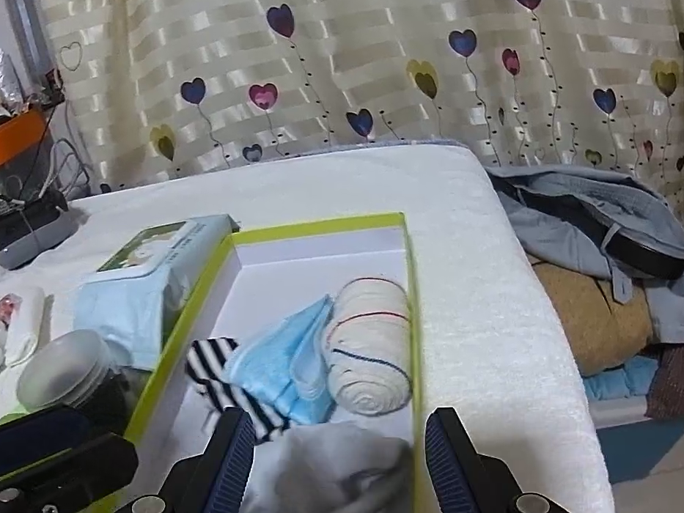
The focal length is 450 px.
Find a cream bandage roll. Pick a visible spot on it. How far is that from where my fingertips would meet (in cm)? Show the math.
Where the fingertips would meet: at (338, 430), depth ≈ 12.9 cm
Cream bandage roll: at (368, 332), depth ≈ 22.7 cm
Ahead = object depth - fingertip depth = 22.7 - 12.9 = 9.8 cm
Right of the fingertips ≈ 1.6 cm
Down from the fingertips ≈ -2.3 cm
Total distance = √(ahead² + right² + down²) = √(9.8² + 1.6² + (-2.3)²) = 10.2 cm
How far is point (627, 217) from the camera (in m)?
0.542
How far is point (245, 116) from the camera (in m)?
0.738
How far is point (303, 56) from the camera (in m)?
0.694
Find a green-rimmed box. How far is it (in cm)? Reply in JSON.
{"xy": [262, 275], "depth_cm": 37.4}
